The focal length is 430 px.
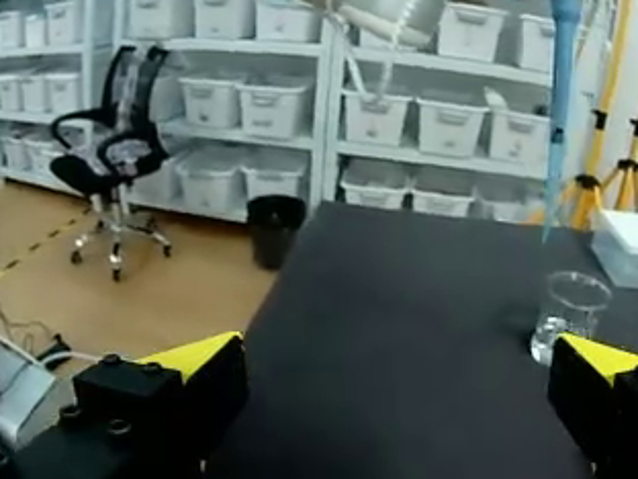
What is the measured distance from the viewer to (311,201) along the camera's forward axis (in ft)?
6.728

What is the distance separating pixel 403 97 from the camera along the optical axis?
172.0cm

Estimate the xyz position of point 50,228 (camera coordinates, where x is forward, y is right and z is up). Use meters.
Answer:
(2.146, -1.567, 0.013)

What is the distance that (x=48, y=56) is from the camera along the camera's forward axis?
2.442m

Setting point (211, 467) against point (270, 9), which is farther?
point (270, 9)

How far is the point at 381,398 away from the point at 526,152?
5.418 ft

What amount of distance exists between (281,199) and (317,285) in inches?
58.44

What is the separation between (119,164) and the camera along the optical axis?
1.633 m

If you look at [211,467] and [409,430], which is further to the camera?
[409,430]

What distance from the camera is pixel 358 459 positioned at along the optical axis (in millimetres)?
296

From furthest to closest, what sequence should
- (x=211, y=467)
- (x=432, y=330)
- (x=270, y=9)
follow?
(x=270, y=9) → (x=432, y=330) → (x=211, y=467)

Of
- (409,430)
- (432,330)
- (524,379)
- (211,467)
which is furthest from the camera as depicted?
(432,330)

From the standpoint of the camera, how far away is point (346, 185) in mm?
2004

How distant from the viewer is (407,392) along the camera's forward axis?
1.172 feet

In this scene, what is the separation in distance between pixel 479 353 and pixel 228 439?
25.0cm

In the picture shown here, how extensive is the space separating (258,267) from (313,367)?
1586 millimetres

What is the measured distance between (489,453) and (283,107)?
1.699m

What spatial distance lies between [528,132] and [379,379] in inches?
62.73

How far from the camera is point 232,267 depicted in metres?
1.936

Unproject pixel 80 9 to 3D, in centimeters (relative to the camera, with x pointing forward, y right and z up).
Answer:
(194.7, -144.1, 122.3)

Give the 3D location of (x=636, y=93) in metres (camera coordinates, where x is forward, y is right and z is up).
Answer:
(1.788, 1.718, 0.775)

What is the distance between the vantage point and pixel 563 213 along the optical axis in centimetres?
178.1

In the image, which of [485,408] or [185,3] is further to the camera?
[185,3]
